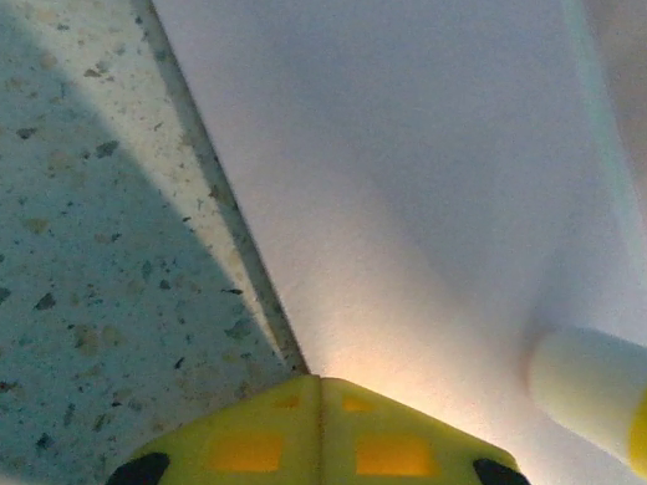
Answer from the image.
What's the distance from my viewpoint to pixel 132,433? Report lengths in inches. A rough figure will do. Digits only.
3

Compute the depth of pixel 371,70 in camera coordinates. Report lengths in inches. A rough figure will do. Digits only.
4

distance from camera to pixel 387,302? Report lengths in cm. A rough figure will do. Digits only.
10

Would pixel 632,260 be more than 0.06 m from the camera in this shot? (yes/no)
yes

